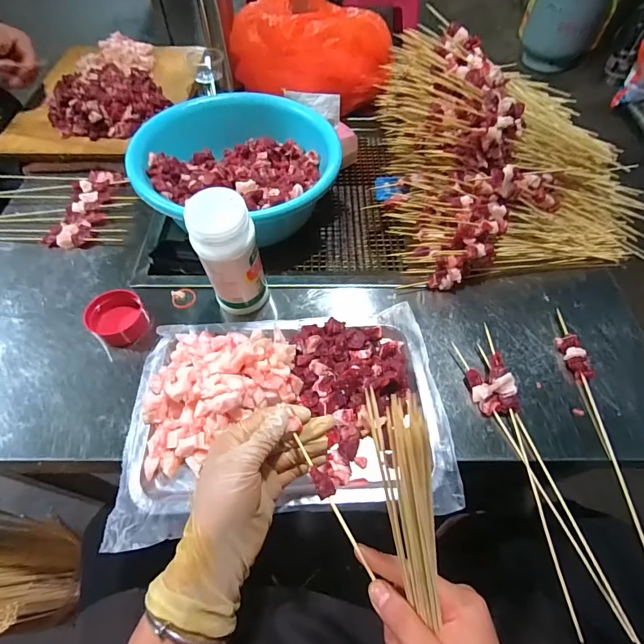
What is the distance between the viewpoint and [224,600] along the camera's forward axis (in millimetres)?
252

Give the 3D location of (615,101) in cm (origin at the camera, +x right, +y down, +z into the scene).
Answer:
(128.1, -96.3, 165.8)

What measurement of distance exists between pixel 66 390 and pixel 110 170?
402 millimetres

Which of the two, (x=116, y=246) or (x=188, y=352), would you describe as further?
(x=116, y=246)

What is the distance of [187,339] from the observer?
45.2 centimetres

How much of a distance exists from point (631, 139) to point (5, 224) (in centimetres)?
213.5

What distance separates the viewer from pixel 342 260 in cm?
69.9

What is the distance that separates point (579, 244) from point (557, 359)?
19.0 cm

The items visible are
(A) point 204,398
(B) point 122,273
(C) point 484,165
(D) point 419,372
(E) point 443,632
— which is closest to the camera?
(E) point 443,632

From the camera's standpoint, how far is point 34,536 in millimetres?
635

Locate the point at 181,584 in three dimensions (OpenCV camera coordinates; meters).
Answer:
(-0.091, 0.170, 0.245)

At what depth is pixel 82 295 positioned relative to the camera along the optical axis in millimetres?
507

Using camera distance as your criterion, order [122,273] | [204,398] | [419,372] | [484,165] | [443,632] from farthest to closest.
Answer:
[122,273], [484,165], [419,372], [204,398], [443,632]

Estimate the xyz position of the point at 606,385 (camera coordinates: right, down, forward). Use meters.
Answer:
(0.326, 0.073, 0.436)

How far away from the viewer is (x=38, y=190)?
629mm

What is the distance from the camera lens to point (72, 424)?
40.9 cm

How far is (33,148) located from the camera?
65.3 centimetres

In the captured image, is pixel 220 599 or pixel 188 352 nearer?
pixel 220 599

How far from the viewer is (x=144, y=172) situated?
0.525 meters

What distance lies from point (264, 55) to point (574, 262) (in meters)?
0.593

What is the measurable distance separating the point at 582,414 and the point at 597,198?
345mm

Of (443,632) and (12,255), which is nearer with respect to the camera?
(443,632)

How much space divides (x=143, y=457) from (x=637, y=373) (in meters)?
0.553
